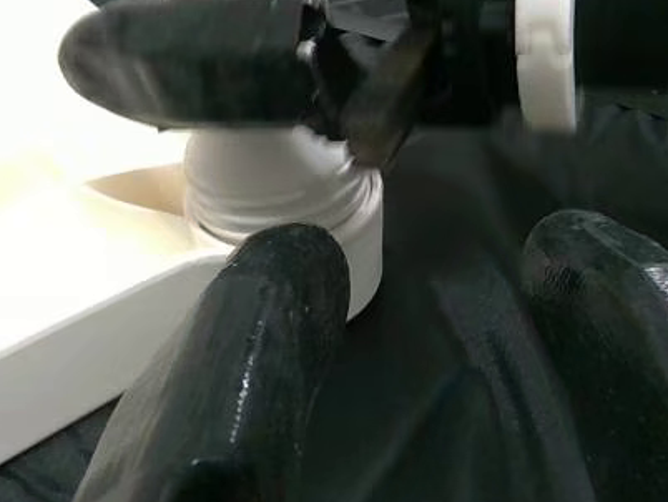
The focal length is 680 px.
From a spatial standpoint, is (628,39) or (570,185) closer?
(628,39)

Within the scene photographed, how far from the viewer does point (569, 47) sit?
110 mm

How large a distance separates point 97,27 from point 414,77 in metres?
0.07

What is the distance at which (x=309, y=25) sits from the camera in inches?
4.96

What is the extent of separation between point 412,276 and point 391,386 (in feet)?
0.14

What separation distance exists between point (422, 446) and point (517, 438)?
0.03 m

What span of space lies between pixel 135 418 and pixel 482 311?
0.17 meters

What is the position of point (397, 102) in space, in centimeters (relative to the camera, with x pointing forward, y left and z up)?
(11.8, -1.1, 2.6)

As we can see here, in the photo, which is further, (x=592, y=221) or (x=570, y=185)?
(x=570, y=185)

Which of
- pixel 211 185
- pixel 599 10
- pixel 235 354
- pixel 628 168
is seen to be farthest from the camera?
pixel 628 168

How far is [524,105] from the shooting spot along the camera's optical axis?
0.12 meters

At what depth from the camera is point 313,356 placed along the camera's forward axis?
78mm

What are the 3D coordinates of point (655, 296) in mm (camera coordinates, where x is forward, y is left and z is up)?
(67, -32, -5)

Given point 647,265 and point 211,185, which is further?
point 211,185

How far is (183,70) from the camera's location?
0.13 meters

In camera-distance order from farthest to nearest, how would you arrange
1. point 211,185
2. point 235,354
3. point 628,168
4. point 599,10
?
point 628,168 > point 211,185 > point 599,10 > point 235,354

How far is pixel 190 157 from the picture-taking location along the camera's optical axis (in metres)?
0.19

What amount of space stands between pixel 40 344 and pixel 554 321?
13.8 centimetres

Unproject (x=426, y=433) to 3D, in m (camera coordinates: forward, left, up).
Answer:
(0.190, -0.026, -0.050)

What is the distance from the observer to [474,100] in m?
0.13

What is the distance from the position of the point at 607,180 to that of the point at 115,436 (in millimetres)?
236

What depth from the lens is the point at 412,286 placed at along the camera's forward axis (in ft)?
0.75

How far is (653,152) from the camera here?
267 millimetres
